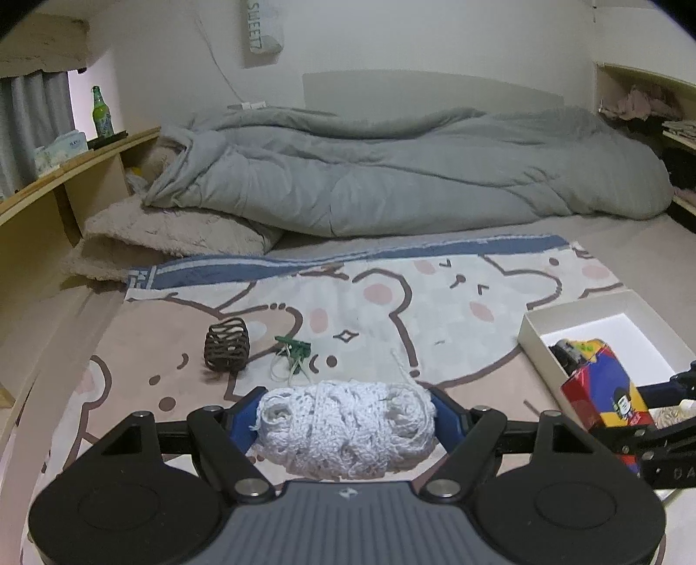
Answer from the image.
Q1. Need to know if the point at x=158, y=190 is further from the camera than the point at x=533, y=248.
A1. Nope.

Q2. distance from the point at x=357, y=283 to the point at x=520, y=279, in centimeters? No need to be exact.
A2. 30 cm.

Q3. Does the point at x=520, y=279 or the point at x=382, y=116 sit farther from the camera?
A3. The point at x=382, y=116.

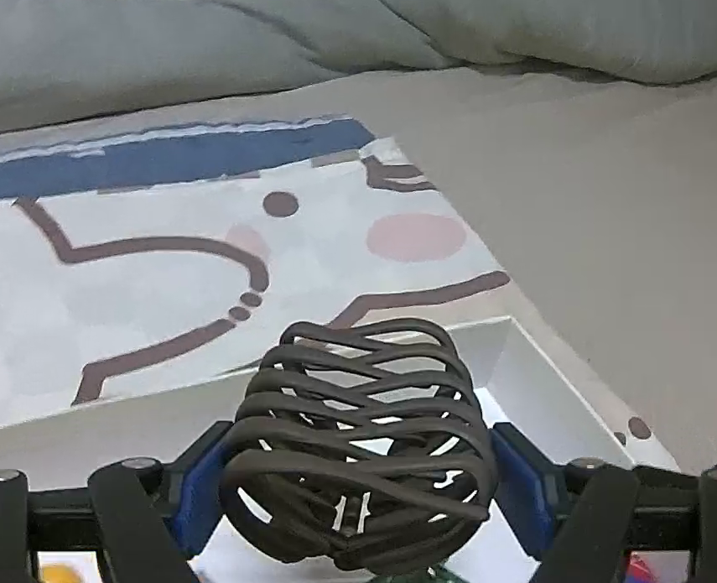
Q4. Need to know if the point at x=236, y=391 is further from the camera than the point at x=553, y=61.
A4. Nope.

Q5. distance from the point at x=236, y=391 to the point at x=264, y=122, in centimeters? No need to be exact.
A5. 33 cm.

Q6. Does the point at x=264, y=122 or the point at x=391, y=414 sit farther from the camera?
A6. The point at x=264, y=122.

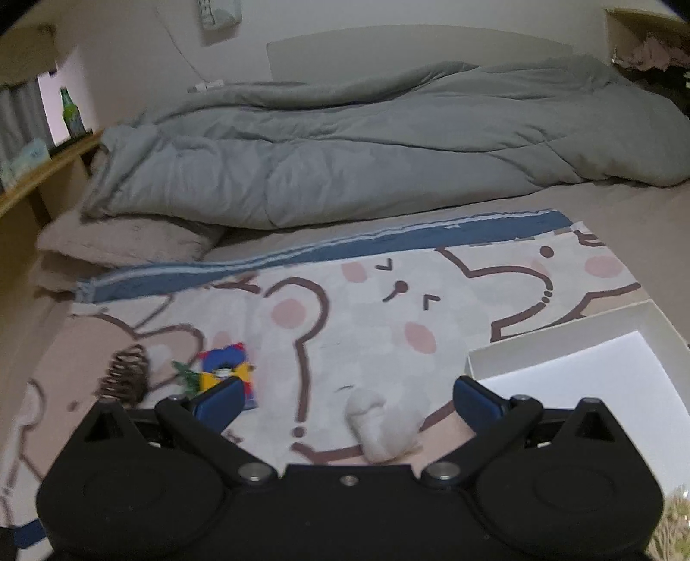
Q7. Need to know if the point at x=412, y=185 is further from the camera than the point at x=602, y=382.
A7. Yep.

Q8. distance from the point at x=602, y=382 to the point at x=412, y=185, in centimeters? No need to be exact.
A8. 46 cm.

Q9. Does the point at x=366, y=136 or the point at x=380, y=285 sit farther from the camera?
A9. The point at x=366, y=136.

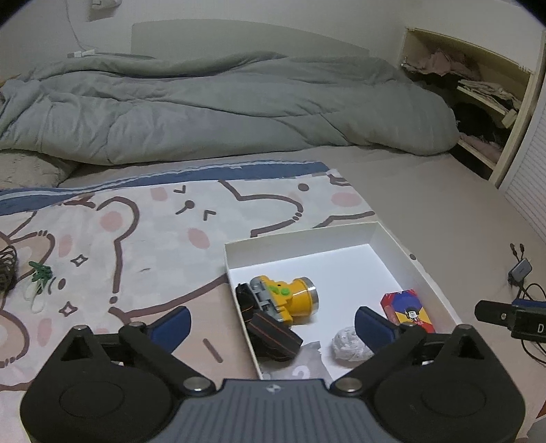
Q10. Need to know if the point at x=370, y=123 is further from the camera than the point at x=353, y=184.
A10. Yep.

Q11. distance from the point at x=353, y=184 to the point at x=370, y=123, in centimeters? No need to be exact.
A11. 32 cm.

Q12. Does the point at x=296, y=155 or the point at x=53, y=287 sit farther from the camera?
A12. The point at x=296, y=155.

